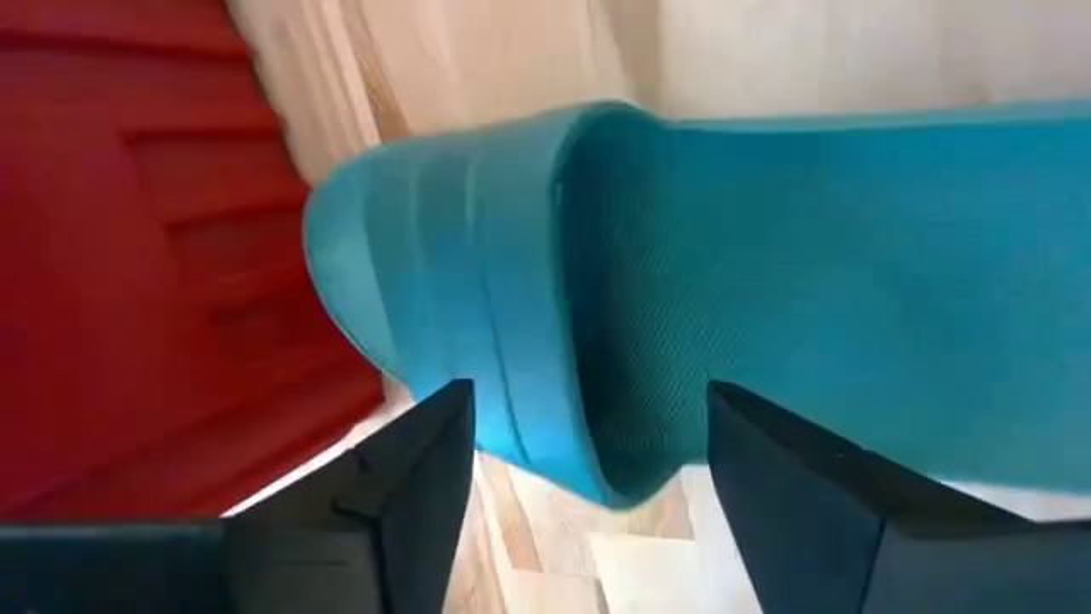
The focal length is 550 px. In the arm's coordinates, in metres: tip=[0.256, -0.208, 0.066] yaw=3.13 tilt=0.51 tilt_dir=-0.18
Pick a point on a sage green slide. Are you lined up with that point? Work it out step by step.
Sage green slide: pixel (682, 256)
Spot straight below the gripper: (683, 332)
Error right in the image ≈ -0.002 m
Error up in the image ≈ 0.022 m
Image right, in the arm's axes = (cos(yaw), sin(yaw)) = (cos(3.13), sin(3.13)) = (-1.000, 0.012)
Image up, in the arm's axes = (-sin(yaw), cos(yaw)) = (-0.012, -1.000)
Move = error right × image right + error up × image up = -0.002 × (-1.000, 0.012) + 0.022 × (-0.012, -1.000) = (0.002, -0.022) m
Target = tip + move = (0.256, -0.208) + (0.002, -0.022) = (0.258, -0.230) m
Distance to move = √(0.002² + (-0.022)²) = 0.022 m
Lined up (within 0.02 m)? 0.022 ≥ 0.02, so no
